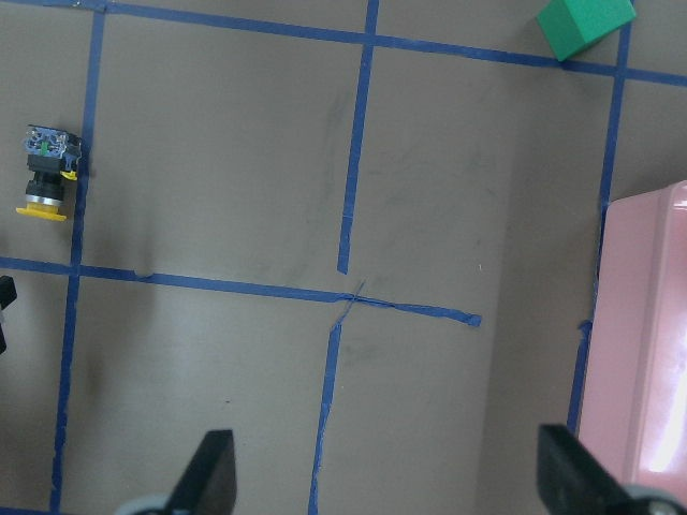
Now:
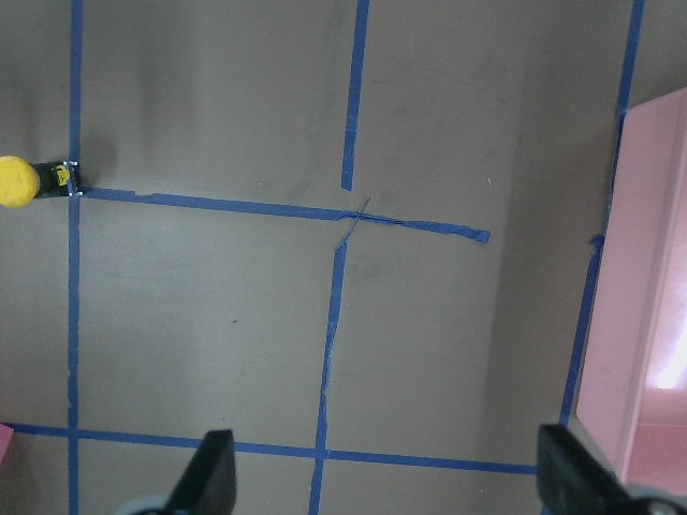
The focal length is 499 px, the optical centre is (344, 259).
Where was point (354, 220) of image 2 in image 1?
[350, 302]
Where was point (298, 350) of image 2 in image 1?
[291, 432]
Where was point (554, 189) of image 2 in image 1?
[542, 276]
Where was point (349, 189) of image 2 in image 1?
[345, 272]
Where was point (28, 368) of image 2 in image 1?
[13, 448]
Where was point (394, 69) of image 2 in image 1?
[389, 161]
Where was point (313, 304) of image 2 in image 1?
[307, 385]
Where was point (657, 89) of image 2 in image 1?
[636, 184]
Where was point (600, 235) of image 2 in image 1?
[588, 321]
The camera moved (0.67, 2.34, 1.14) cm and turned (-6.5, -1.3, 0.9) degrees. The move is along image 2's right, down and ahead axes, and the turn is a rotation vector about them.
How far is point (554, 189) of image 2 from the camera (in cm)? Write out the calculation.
Match in image 1: (542, 276)
Lens distortion: small
Corrected for the turn = (542, 276) rotated by (6.5, 1.3, -0.9) degrees = (556, 216)
Shift in y = 216 − 189 = 27 px
Pixels from centre = 216 − 259 = -43 px
Depth = (focal length × move down − pixels from centre × move ahead) ÷ shift = (499 × 2.34 − (-43) × 1.14) ÷ 27 = (1167.66 − (-49.02)) ÷ 27 = 1216.68 ÷ 27 = 45.1 cm
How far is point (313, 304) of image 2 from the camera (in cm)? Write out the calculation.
Match in image 1: (307, 385)
Lens distortion: small
Corrected for the turn = (307, 385) rotated by (6.5, 1.3, -0.9) degrees = (321, 327)
Shift in y = 327 − 304 = 23 px
Pixels from centre = 327 − 259 = 68 px
Depth = (focal length × move down − pixels from centre × move ahead) ÷ shift = (499 × 2.34 − 68 × 1.14) ÷ 23 = (1167.66 − 77.52) ÷ 23 = 1090.14 ÷ 23 = 47.4 cm
